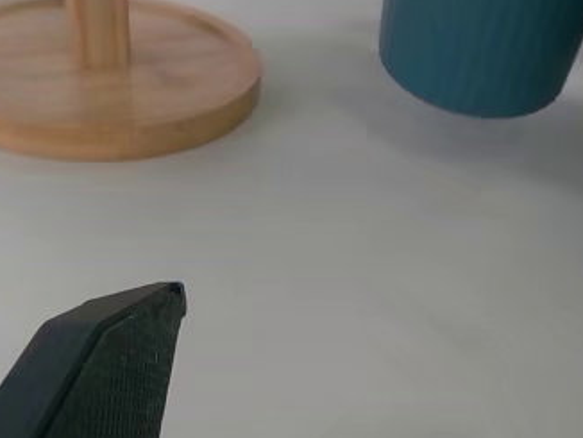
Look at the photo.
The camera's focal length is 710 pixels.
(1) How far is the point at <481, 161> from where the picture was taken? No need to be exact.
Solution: 28 cm
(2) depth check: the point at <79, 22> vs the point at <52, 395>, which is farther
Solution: The point at <79, 22>
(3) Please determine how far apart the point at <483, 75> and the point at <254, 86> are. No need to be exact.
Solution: 9 cm
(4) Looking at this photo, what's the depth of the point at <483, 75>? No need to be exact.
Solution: 24 cm
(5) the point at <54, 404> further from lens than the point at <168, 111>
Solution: No
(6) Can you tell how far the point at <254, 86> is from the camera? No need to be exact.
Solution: 29 cm
